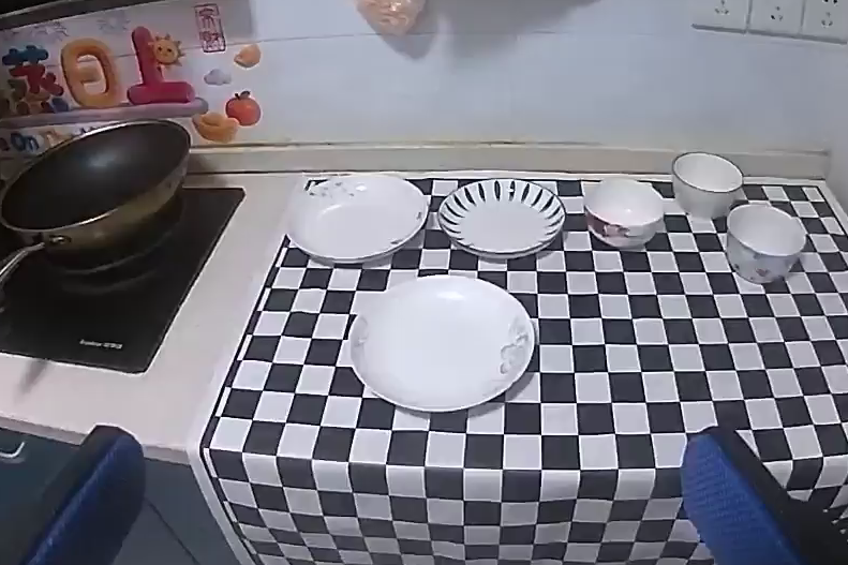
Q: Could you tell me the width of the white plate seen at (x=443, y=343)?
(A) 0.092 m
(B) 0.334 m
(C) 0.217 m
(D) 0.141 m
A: C
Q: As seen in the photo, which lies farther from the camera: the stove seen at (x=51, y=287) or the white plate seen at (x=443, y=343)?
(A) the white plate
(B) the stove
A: B
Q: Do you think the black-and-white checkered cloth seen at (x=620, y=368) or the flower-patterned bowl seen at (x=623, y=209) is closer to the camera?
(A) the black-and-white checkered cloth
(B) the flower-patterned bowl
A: A
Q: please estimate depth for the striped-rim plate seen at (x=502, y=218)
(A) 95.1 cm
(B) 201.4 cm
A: A
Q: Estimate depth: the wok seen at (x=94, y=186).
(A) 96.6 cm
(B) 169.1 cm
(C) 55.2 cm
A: A
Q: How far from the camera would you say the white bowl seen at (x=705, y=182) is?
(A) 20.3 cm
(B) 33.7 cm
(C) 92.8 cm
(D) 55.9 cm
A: C
